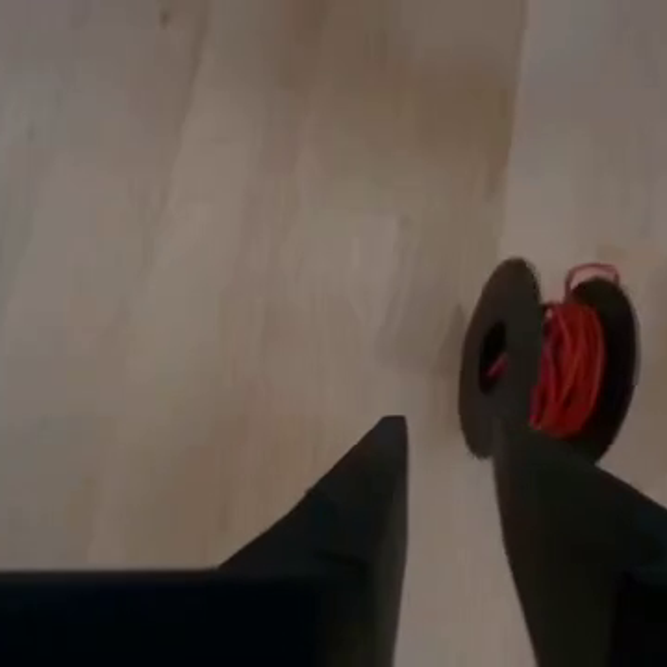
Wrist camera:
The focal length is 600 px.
Q: Give me the range from the camera to the small black spool at [506, 317].
A: approximately 0.203 meters
Q: how far is the small black spool at [506, 317] off the gripper centerline, left or right?
A: 0.027 meters right
